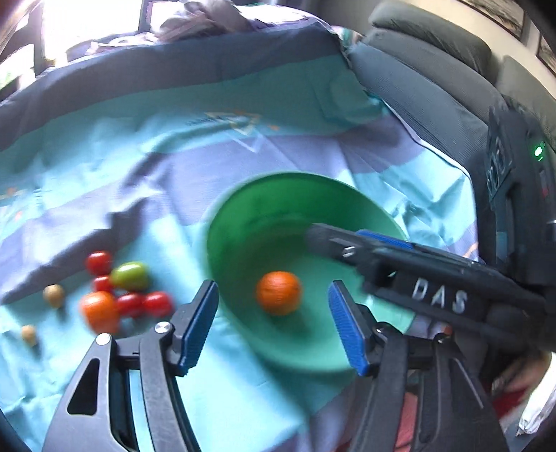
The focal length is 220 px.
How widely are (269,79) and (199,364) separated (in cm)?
61.8

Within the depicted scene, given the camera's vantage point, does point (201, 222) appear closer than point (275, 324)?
No

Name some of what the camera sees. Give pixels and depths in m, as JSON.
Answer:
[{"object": "cherry tomatoes", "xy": [147, 304], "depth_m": 0.167}]

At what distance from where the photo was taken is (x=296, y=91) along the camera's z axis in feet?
1.700

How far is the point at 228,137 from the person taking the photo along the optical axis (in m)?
0.396

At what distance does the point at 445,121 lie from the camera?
1.500 ft

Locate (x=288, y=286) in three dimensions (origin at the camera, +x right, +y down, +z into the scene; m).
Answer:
(0.009, 0.053, 0.187)

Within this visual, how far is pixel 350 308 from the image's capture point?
0.087 m

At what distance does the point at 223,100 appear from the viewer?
47.6cm

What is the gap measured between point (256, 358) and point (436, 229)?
0.457 m

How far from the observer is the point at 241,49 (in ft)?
1.350

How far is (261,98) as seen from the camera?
1.660ft

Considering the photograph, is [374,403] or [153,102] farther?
[153,102]

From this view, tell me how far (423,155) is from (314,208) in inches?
17.32

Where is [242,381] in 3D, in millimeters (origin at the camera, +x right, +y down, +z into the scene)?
(-29, 128, 146)

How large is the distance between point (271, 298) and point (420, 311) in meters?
0.142

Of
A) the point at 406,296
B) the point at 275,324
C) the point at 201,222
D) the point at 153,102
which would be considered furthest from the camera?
the point at 153,102

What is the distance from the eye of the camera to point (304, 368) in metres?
0.113
